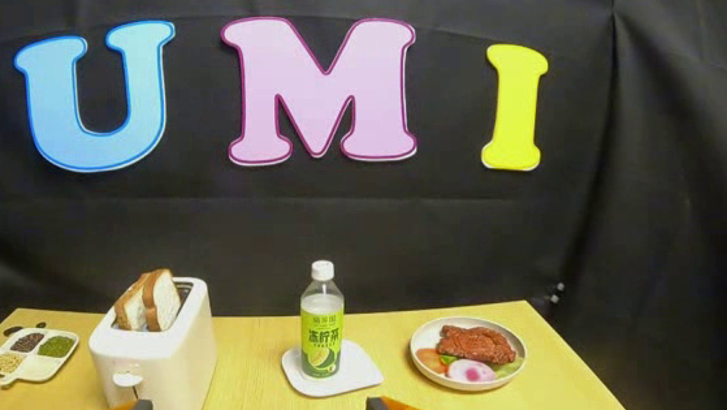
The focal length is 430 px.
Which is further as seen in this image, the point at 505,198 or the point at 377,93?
the point at 505,198

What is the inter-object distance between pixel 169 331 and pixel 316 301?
205mm

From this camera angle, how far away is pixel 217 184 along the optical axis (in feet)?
2.546

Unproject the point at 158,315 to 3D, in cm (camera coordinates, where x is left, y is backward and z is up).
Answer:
(26.2, -48.7, -16.4)

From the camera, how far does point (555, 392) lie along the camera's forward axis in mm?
560

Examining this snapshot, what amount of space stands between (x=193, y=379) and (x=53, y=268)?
53.1 centimetres

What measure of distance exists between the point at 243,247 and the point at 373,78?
45.8 cm

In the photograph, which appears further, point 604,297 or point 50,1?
point 604,297

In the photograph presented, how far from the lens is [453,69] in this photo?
81.8cm

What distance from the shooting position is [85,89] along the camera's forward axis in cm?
66.8

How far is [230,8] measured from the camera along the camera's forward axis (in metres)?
0.697

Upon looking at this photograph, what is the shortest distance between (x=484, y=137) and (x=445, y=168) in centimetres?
11.7

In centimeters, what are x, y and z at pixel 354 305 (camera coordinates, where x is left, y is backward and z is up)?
(1.5, -89.9, -24.6)

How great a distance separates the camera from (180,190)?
76.3cm

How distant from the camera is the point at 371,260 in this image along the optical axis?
0.880 meters

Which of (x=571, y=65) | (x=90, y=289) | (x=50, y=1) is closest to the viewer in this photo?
(x=50, y=1)

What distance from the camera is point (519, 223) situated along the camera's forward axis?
0.937 meters

